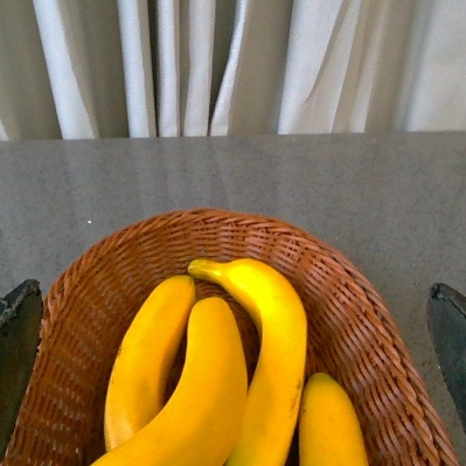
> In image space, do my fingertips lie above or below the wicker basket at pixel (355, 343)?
above
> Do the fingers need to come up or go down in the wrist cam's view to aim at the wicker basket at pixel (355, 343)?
down
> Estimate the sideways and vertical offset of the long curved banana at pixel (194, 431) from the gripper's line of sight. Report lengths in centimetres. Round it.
left 1 cm, then down 15 cm
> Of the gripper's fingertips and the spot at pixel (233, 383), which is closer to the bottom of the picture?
the spot at pixel (233, 383)
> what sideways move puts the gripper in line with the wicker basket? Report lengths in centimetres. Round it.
right 10 cm
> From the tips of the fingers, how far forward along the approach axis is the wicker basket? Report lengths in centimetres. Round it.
14 cm
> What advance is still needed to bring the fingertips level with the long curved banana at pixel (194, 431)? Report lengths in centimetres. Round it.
6 cm
